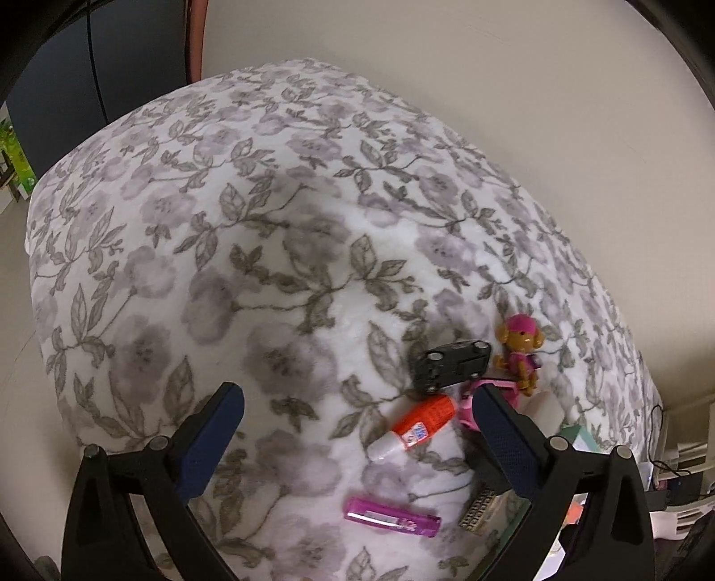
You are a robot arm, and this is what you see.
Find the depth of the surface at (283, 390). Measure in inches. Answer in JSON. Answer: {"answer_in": 7.6}
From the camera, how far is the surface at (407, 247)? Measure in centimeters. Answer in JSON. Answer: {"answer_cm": 27.2}
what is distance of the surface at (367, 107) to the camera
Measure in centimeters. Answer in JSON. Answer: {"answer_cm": 38.7}
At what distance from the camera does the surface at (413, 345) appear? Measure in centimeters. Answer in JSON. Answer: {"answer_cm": 23.2}
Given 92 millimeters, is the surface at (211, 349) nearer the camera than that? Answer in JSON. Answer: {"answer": false}
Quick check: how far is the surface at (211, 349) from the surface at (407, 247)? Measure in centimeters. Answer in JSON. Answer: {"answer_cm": 20.6}
